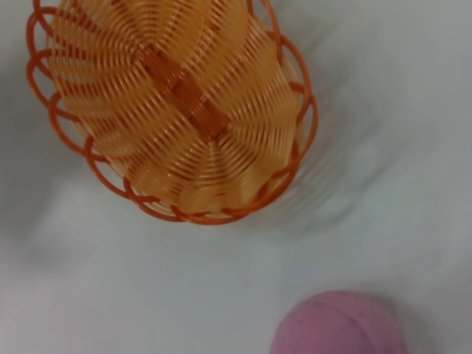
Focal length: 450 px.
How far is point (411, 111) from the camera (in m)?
0.23
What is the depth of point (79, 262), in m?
0.26
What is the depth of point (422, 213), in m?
0.23
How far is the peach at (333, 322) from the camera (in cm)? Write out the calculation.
Physical size: about 5.2 cm
Edge pixels: (282, 322), (397, 322)
Size in the image = 397 - 282 = 115 px
Distance = focal length * physical size / size in the image = 450 * 5.2 / 115 = 20.3 cm
